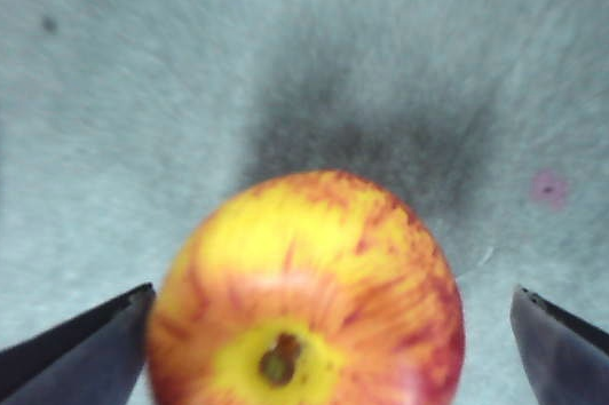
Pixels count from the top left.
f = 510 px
How far apart are the fingertips and the apple seen at (x=307, y=315)? 0.034 m
